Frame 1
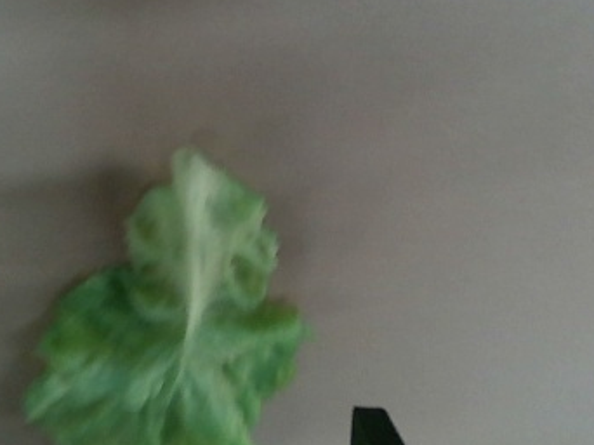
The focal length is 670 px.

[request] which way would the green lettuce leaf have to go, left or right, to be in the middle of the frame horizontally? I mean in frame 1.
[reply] Right.
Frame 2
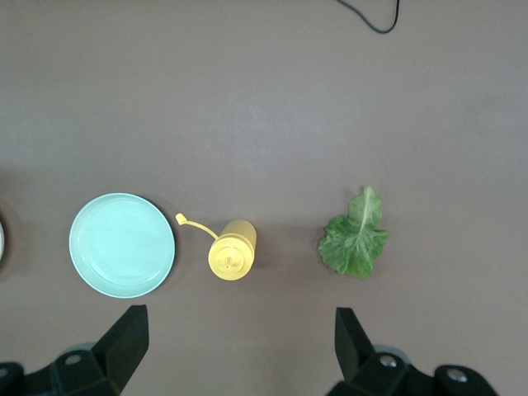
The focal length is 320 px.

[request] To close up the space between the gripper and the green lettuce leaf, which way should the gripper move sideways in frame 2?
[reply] Right.
